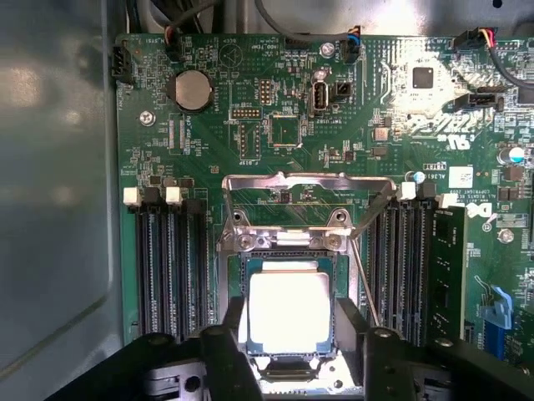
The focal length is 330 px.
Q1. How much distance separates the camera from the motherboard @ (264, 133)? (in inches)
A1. 6.9

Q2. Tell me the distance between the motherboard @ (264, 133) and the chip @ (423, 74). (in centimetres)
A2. 9.1

